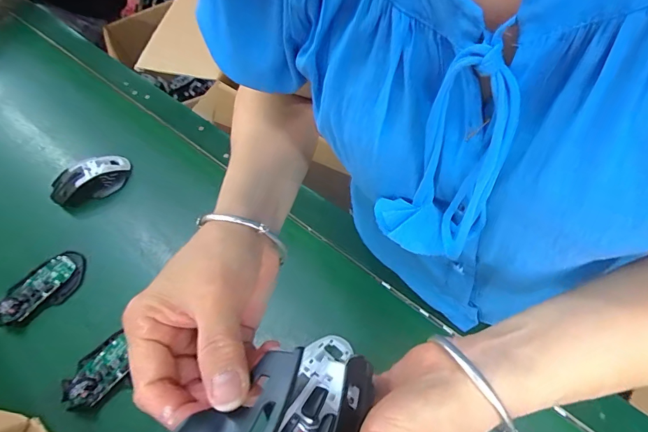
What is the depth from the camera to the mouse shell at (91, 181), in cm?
62.6
